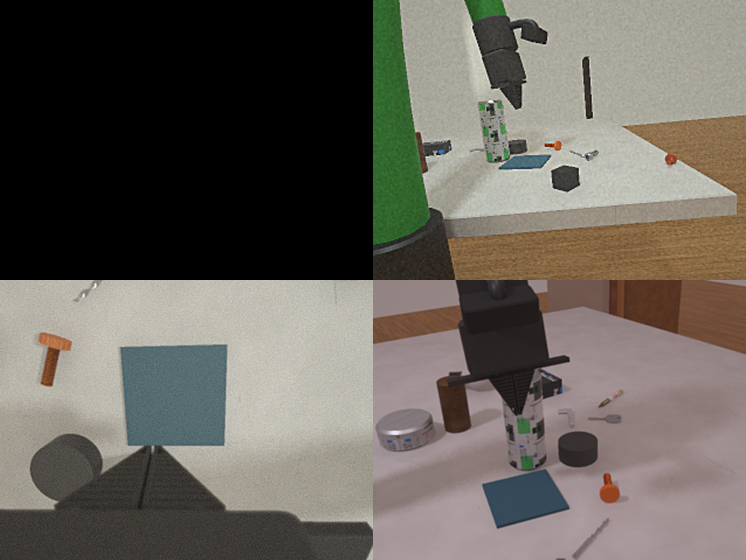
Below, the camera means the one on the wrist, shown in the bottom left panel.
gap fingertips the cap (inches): 5.2
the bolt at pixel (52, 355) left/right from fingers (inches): left: 3.5
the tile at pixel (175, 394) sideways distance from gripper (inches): right: 0.4
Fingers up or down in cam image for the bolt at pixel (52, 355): up
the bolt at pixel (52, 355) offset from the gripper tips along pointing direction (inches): 4.2
